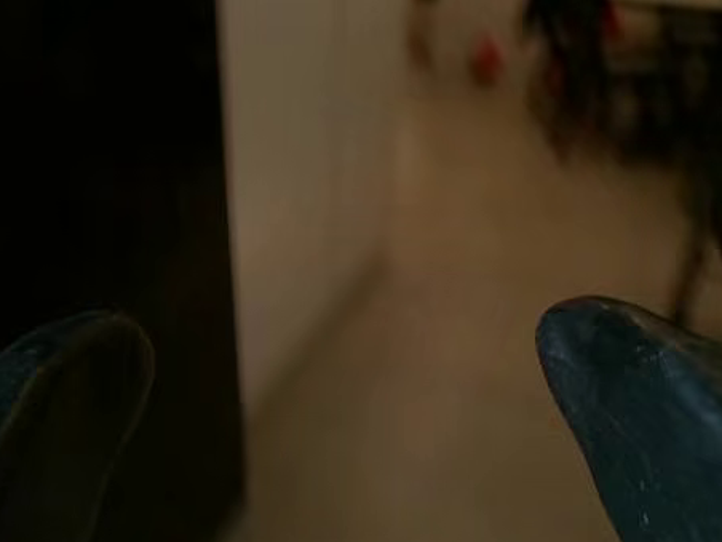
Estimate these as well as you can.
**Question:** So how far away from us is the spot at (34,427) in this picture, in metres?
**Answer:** 0.07

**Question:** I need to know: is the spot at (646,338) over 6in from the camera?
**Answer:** no

